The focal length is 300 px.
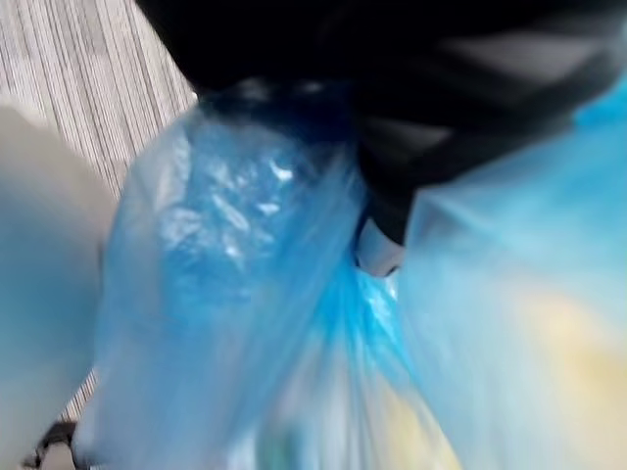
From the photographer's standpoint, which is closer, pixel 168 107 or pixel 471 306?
pixel 471 306

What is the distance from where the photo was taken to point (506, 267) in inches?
4.06

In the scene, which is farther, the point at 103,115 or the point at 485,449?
the point at 103,115

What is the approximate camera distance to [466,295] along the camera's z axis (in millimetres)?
105

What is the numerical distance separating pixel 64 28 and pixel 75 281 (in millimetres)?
667

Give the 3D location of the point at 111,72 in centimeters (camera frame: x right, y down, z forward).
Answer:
(-38.5, -30.5, 53.7)

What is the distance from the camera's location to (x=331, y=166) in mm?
78

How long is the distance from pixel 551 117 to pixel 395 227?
4.1cm

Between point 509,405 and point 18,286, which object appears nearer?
point 18,286

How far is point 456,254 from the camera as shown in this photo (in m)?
0.095

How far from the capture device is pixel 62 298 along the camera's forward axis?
0.335 ft

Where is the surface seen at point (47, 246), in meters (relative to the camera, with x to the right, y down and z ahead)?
(-0.093, 0.002, 0.100)

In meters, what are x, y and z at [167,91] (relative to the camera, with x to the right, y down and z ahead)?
(-0.303, -0.290, 0.574)

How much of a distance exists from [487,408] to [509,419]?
1.2 centimetres

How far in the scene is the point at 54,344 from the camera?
0.334 feet

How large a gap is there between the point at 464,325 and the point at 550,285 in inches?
1.31

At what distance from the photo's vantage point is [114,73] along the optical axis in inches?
21.21

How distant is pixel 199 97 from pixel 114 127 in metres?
0.595

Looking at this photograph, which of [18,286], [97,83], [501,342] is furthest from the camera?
[97,83]

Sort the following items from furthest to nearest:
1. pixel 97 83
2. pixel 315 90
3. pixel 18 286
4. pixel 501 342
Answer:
1. pixel 97 83
2. pixel 501 342
3. pixel 18 286
4. pixel 315 90

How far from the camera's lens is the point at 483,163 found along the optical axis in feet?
0.199

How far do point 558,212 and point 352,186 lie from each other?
78mm

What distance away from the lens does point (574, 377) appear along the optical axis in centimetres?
12.0
